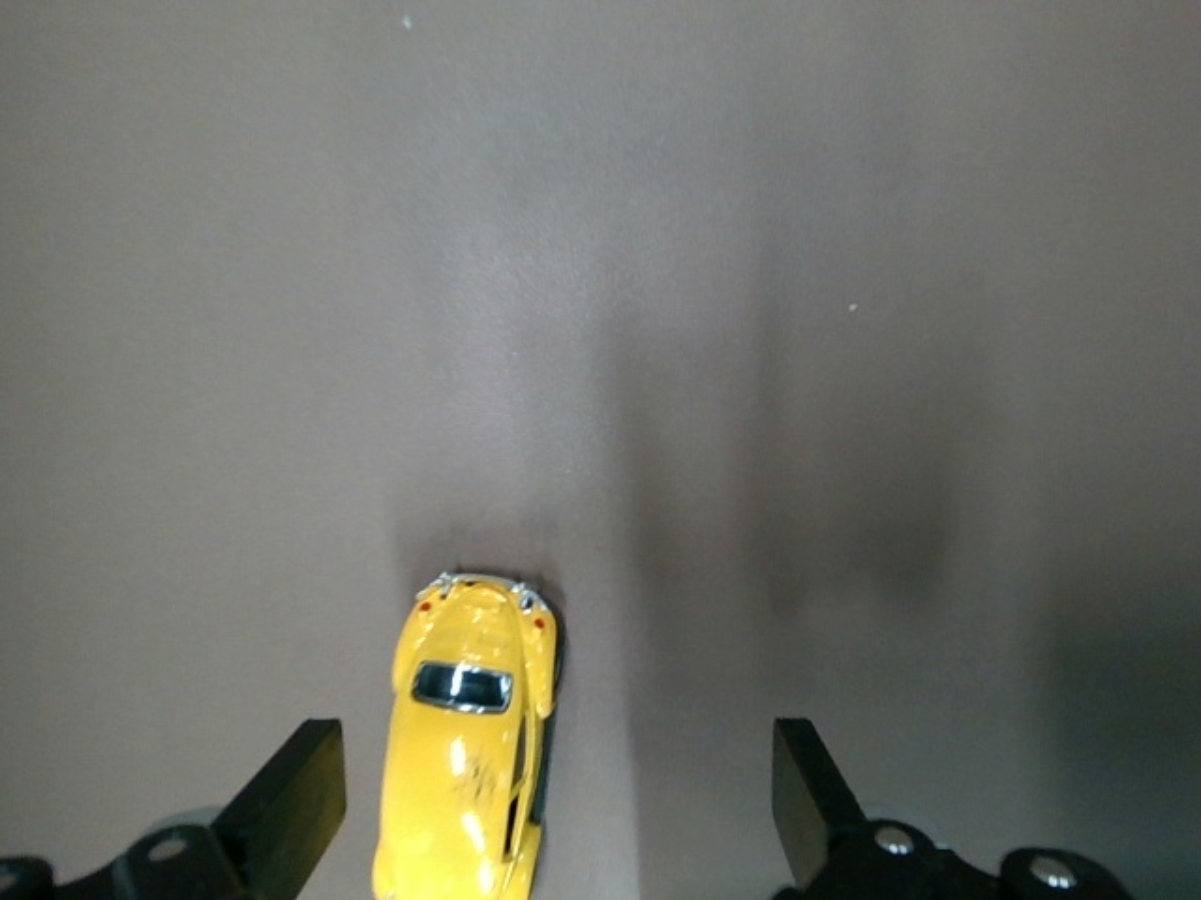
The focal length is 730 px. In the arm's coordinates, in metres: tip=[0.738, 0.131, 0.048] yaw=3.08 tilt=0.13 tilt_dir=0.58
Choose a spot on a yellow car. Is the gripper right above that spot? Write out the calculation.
Yellow car: pixel (477, 664)
Where the gripper would land: (590, 634)
Error right in the image ≈ -0.026 m
Error up in the image ≈ 0.004 m
Image right, in the arm's axes = (cos(yaw), sin(yaw)) = (cos(3.08), sin(3.08)) = (-0.998, 0.062)
Image up, in the arm's axes = (-sin(yaw), cos(yaw)) = (-0.062, -0.998)
Move = error right × image right + error up × image up = -0.026 × (-0.998, 0.062) + 0.004 × (-0.062, -0.998) = (0.026, -0.006) m
Goal = tip + move = (0.738, 0.131) + (0.026, -0.006) = (0.764, 0.125) m
Distance to move = √(0.026² + (-0.006)²) = 0.027 m
Lined up (within 0.02 m)? 0.027 ≥ 0.02, so no
